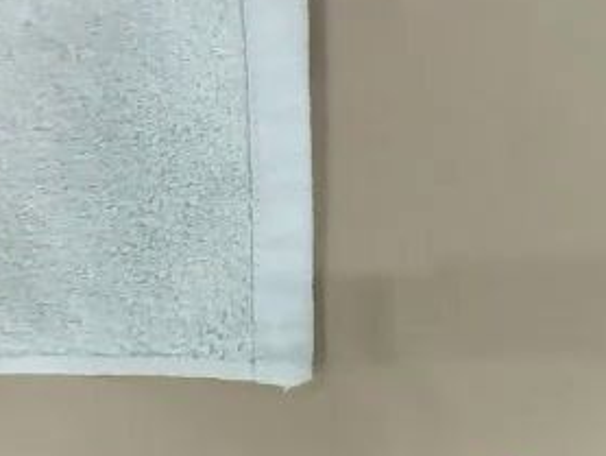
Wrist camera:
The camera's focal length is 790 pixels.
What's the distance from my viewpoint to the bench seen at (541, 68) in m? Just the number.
0.203
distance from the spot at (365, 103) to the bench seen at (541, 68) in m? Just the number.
0.049
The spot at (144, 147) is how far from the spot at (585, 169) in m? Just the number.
0.121
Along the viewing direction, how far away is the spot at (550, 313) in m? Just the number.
0.220
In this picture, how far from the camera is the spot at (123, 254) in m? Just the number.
0.219
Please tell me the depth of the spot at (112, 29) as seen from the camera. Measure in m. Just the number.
0.204
